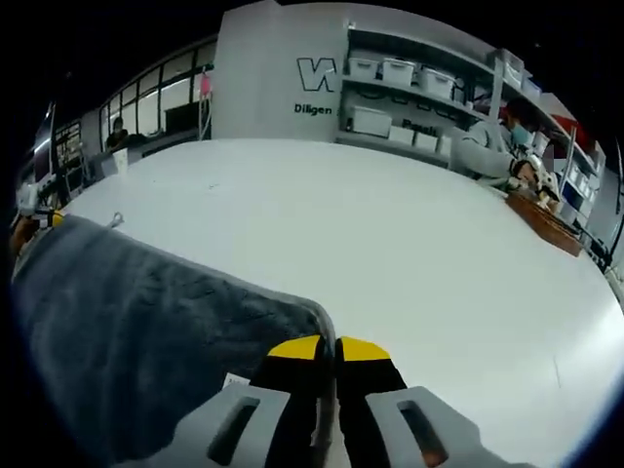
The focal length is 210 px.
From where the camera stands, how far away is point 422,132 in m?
2.00

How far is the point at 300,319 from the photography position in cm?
12.8

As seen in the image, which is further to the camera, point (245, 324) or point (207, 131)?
point (207, 131)

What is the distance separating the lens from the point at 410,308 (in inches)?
5.90

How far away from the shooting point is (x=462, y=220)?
1.007 ft

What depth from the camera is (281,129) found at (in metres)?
2.25

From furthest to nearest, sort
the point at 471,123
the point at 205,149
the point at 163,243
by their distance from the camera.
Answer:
the point at 471,123
the point at 205,149
the point at 163,243

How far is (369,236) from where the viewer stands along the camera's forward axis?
230 mm

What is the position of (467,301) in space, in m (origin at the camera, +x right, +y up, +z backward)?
(0.139, -0.057, -0.157)

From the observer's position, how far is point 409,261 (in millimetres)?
198

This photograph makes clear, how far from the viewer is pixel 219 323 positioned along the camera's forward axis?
0.385 ft

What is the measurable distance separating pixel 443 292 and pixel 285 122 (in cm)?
261.6

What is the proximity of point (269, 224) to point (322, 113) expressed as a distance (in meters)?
2.41

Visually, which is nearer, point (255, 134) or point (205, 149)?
point (205, 149)

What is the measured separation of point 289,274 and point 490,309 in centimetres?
20.1

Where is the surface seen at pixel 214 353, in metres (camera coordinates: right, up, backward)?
(-0.066, -0.067, -0.099)

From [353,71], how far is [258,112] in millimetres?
1269
